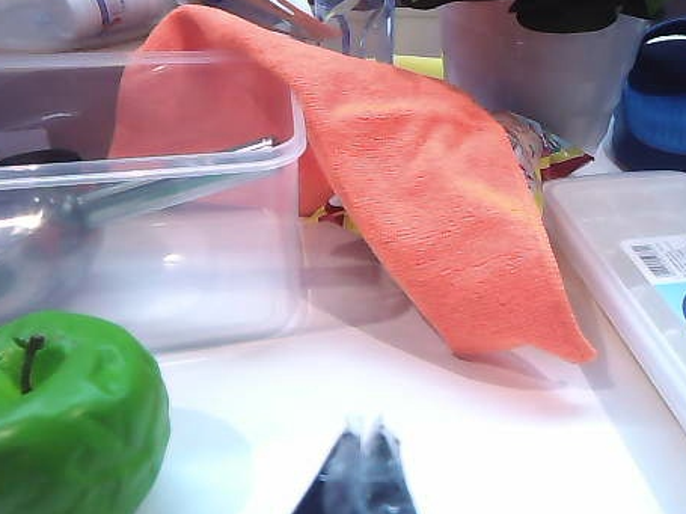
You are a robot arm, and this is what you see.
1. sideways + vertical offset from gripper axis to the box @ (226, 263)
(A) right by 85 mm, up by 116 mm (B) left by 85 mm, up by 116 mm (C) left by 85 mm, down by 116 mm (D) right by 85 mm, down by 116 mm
(C) left by 85 mm, down by 116 mm
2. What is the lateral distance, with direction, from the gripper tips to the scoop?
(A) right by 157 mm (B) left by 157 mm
(B) left by 157 mm
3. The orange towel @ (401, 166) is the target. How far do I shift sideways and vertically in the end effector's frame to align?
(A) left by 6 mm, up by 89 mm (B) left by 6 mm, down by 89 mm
(B) left by 6 mm, down by 89 mm
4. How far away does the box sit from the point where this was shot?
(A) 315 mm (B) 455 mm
(A) 315 mm
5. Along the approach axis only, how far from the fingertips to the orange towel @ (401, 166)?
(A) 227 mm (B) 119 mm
(A) 227 mm
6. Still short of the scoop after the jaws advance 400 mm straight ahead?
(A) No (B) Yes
(A) No
